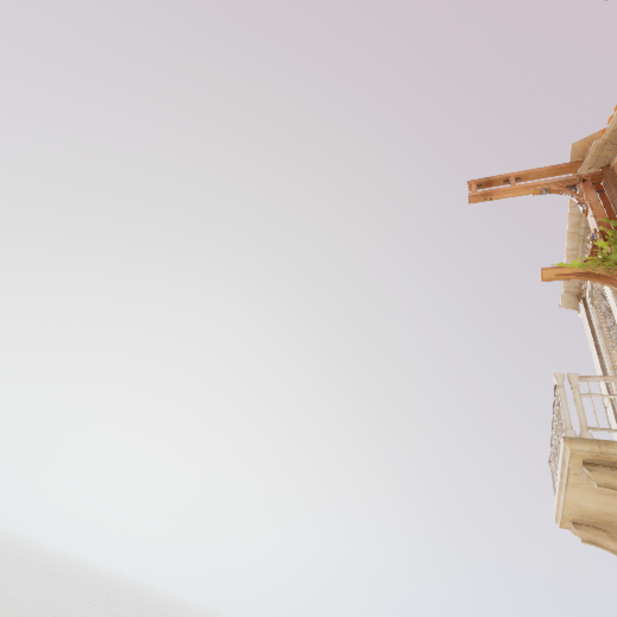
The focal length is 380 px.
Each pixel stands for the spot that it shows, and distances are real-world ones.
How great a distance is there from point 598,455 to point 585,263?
13.3 feet

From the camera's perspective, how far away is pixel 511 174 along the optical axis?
35.3 feet

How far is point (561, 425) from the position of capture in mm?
6457

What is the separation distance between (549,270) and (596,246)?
3.85ft

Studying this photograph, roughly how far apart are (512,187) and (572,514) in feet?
25.6

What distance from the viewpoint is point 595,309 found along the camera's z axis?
12113mm

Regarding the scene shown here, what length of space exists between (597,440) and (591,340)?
27.4 ft

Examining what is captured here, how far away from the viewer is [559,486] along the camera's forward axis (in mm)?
6735

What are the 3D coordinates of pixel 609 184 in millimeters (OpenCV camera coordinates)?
(7194, -3027, 9015)

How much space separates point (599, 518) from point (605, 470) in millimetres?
2403

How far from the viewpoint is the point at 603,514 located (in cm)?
684

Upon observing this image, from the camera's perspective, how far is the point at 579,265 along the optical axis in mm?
7799

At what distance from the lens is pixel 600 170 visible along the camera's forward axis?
31.2ft

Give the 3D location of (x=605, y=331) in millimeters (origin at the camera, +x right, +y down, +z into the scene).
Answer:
(8843, 586, 11486)

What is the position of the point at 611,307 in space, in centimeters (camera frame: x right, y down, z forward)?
(799, -11, 1014)

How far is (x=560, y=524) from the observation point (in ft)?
25.3

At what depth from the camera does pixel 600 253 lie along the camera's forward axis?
305 inches
